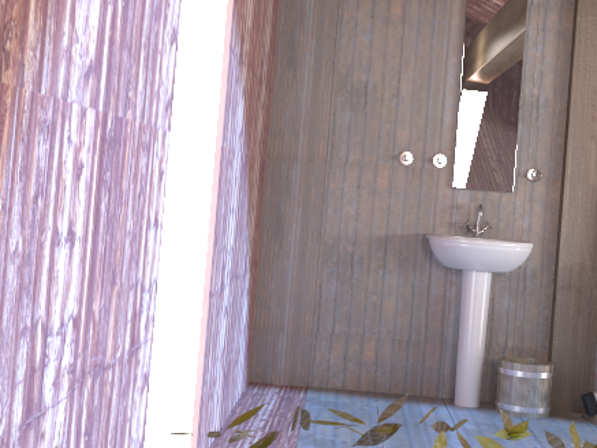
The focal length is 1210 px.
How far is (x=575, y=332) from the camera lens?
6.92m

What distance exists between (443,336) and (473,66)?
1575mm

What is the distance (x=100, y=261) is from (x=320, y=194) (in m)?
4.32

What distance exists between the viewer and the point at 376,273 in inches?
278

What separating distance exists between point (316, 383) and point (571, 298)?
1544 millimetres

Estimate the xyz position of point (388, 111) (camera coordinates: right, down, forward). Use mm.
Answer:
(525, -657, 7020)

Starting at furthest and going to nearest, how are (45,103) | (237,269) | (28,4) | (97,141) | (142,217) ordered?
(237,269), (142,217), (97,141), (45,103), (28,4)

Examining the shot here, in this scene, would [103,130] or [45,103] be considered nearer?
[45,103]

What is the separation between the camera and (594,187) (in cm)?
689

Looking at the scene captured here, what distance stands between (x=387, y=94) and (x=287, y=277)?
121 centimetres

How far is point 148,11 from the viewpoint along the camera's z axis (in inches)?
121

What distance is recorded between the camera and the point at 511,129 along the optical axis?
6965 millimetres

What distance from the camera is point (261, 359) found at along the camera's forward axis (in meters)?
7.10

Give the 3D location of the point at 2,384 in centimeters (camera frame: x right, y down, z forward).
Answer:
(-50, 27, 209)

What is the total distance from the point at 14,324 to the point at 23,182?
0.81ft

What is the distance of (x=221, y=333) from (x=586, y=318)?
8.10 feet

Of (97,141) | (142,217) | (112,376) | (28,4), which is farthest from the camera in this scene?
(142,217)

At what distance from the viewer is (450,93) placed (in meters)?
7.00

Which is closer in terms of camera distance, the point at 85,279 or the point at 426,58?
the point at 85,279

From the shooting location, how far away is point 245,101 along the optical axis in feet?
18.3

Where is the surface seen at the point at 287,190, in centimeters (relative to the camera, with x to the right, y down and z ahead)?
(-6, -20, 706)

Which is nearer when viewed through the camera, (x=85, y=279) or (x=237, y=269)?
(x=85, y=279)

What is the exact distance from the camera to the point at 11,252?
6.79 ft
